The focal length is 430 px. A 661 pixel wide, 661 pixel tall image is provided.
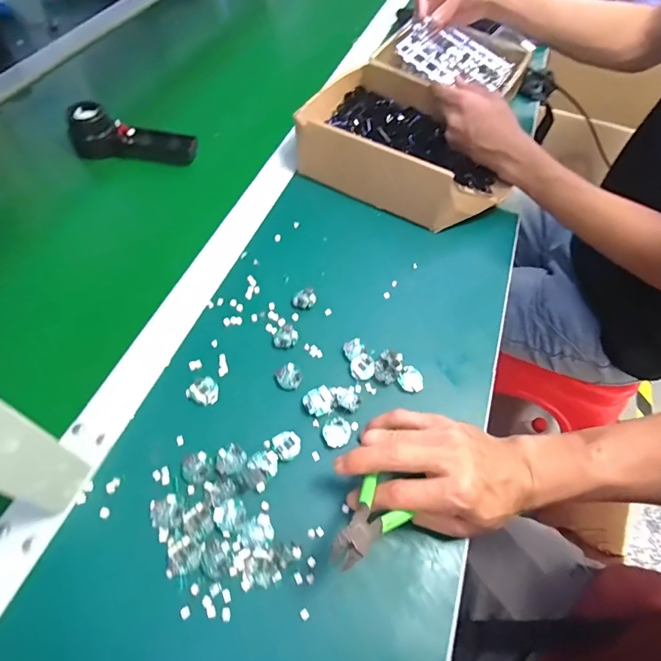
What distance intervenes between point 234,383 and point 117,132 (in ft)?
1.25

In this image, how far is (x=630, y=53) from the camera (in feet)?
2.06

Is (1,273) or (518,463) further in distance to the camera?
(1,273)

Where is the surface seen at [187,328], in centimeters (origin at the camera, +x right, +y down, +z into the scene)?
(-14.3, -0.2, 42.7)

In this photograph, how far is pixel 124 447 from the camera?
1.180 feet

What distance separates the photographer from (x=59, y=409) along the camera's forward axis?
2.243 ft

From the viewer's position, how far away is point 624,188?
629 millimetres

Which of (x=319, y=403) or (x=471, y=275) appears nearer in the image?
(x=319, y=403)

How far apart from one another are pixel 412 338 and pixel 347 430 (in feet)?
0.41

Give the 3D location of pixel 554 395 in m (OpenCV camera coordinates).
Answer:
(0.408, 0.120, 0.780)

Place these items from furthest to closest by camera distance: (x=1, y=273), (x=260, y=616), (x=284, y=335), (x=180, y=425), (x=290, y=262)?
(x=1, y=273)
(x=290, y=262)
(x=284, y=335)
(x=180, y=425)
(x=260, y=616)

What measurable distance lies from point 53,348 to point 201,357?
443 millimetres

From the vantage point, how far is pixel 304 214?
1.717 feet

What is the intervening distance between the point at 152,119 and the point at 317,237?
4.038ft

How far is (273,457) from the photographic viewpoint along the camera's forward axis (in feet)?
1.18

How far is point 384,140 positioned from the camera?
593 mm

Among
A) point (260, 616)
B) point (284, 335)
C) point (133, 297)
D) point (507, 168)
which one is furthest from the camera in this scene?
point (133, 297)

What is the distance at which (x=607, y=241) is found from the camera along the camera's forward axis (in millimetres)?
503

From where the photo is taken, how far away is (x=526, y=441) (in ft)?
1.15

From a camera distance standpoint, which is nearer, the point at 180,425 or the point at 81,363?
the point at 180,425

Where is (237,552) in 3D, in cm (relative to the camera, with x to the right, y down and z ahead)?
(-7.0, 16.7, 32.1)

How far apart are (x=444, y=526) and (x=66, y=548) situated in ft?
0.92

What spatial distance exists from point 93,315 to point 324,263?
1.710 ft
